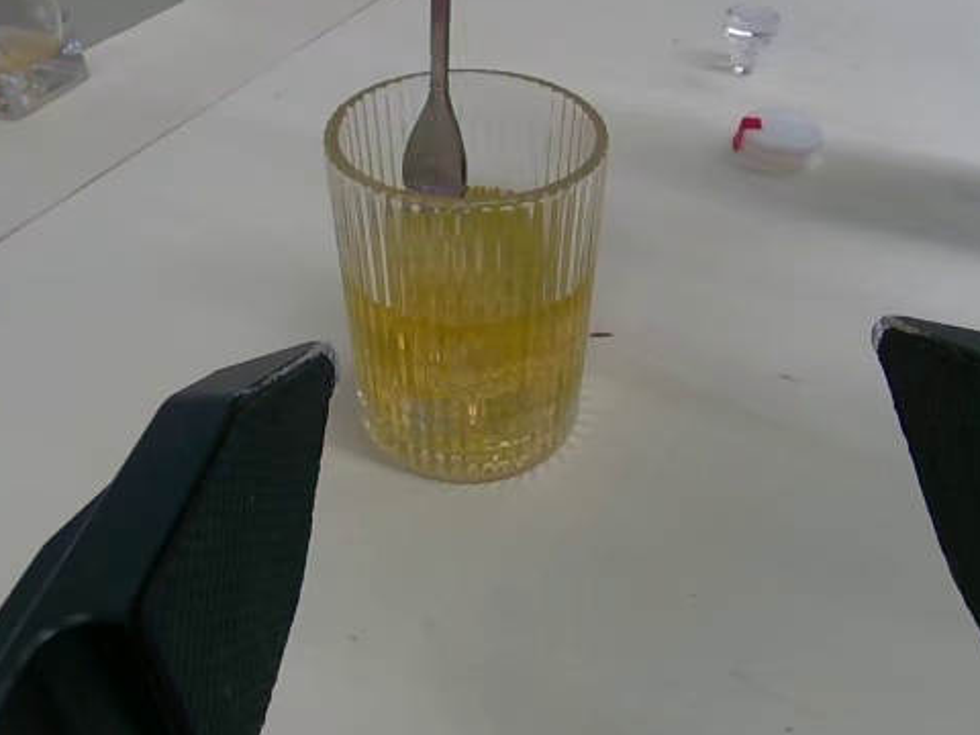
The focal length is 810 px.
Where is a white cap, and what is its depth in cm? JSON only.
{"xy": [780, 141], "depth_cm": 36.8}
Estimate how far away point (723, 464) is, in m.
0.24
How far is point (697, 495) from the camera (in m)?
0.23
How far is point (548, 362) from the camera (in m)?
0.21
